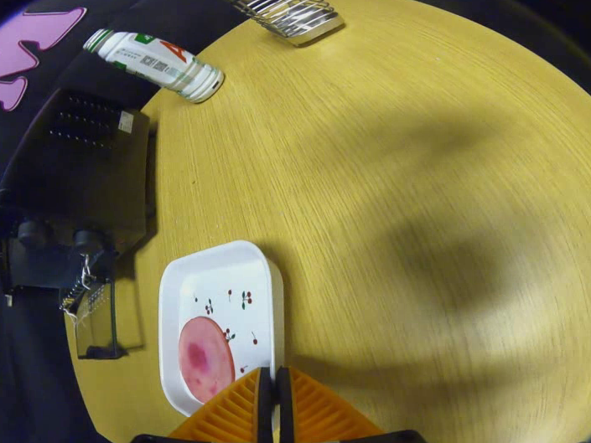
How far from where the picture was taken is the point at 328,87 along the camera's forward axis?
0.709ft

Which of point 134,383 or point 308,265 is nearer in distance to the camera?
point 308,265

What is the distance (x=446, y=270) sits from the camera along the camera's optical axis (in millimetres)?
139

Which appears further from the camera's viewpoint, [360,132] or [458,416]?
[360,132]

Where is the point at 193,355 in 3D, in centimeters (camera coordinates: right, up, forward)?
(-8.5, -12.6, 19.1)

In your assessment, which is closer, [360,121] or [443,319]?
[443,319]

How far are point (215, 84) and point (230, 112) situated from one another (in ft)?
0.242

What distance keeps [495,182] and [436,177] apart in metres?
0.040

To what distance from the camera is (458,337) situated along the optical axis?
12.3cm

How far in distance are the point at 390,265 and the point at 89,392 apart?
743 mm

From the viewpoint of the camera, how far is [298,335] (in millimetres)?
175

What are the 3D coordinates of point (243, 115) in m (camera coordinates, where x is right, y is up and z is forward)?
(-0.051, 0.129, 0.264)

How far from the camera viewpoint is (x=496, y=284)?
4.74 inches

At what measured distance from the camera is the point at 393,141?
6.88 inches

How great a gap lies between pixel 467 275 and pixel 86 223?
0.325 m

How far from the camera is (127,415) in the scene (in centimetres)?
28.0

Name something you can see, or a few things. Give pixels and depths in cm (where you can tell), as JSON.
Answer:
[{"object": "wire basket", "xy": [285, 5]}, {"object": "white square plate", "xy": [220, 283], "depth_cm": 20.1}, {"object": "black toaster oven", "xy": [78, 191], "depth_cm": 22.3}, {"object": "wooden table", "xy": [405, 199], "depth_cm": 16.2}]

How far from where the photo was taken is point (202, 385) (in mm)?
174
